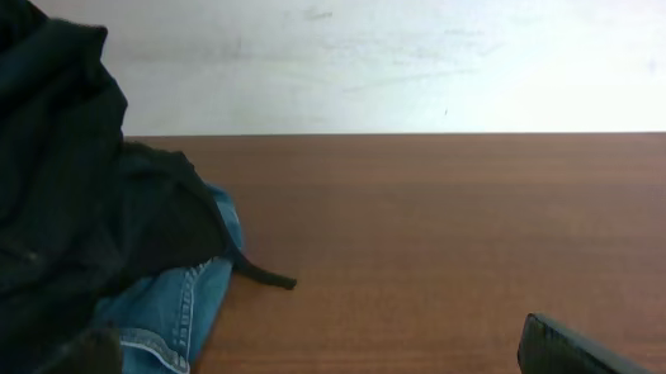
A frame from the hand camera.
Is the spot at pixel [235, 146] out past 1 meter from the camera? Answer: No
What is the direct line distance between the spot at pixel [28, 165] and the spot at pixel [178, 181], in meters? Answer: 0.128 meters
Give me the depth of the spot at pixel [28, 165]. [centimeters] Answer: 19.1 centimeters
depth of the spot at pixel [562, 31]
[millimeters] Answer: 549 millimeters
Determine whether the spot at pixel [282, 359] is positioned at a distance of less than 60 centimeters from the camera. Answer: Yes
